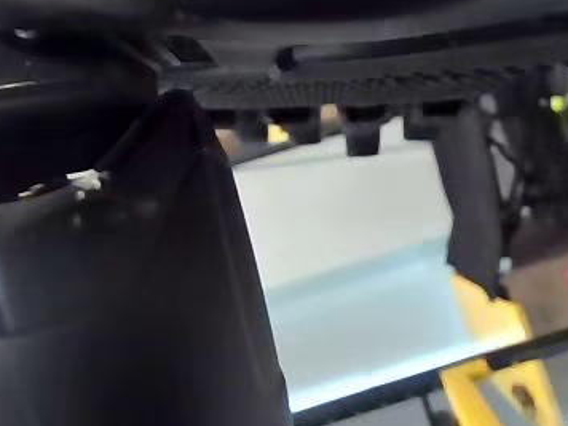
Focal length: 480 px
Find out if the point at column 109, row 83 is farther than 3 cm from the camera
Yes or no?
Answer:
Yes.
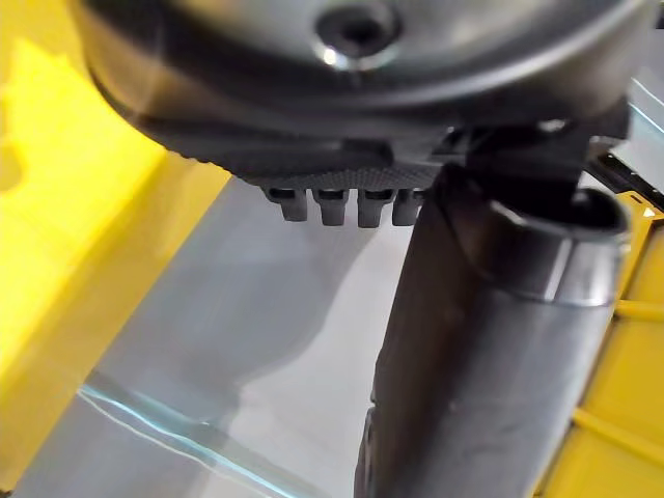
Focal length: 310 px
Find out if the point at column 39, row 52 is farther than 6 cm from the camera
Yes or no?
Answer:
Yes.
